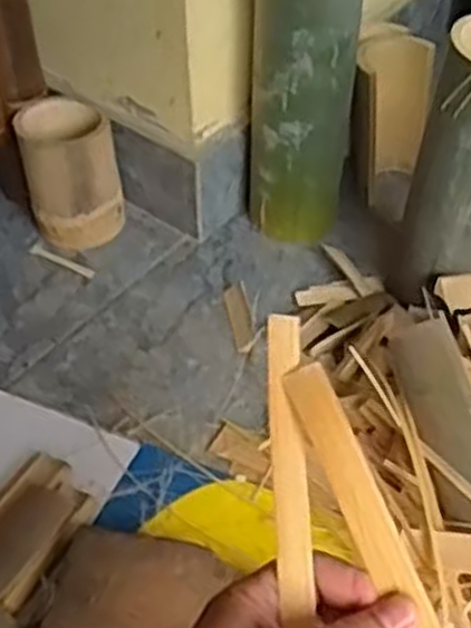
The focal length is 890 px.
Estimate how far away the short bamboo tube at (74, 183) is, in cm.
85.6
